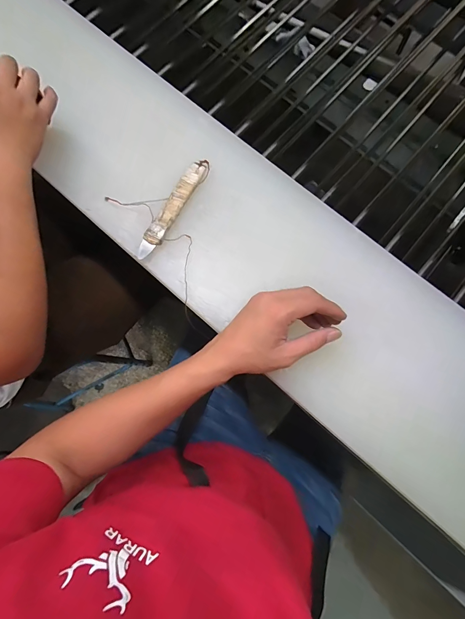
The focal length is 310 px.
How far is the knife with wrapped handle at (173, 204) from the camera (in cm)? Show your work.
Edge pixels: (204, 160), (138, 259)
Actual span ≈ 16.9 cm
Span in pixels = √((204 − 138)² + (259 − 160)²) = 119 px
Distance from the camera = focal length × actual span / span in pixels = 310 × 16.9 / 119 = 44.0 cm
